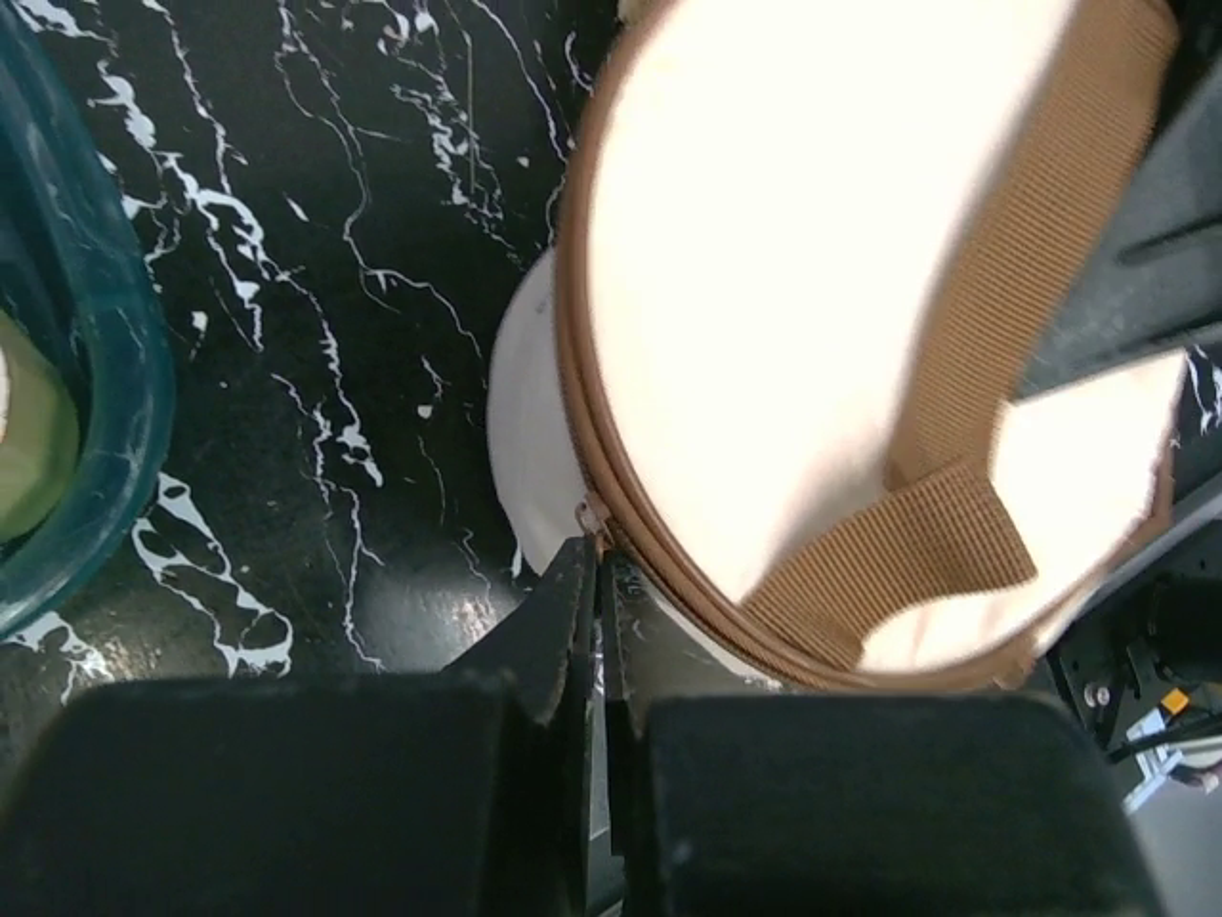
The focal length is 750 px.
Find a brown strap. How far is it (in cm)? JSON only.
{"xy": [940, 535], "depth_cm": 14.6}
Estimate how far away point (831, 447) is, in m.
0.155
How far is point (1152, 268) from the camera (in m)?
0.166
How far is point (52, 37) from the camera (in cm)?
27.3
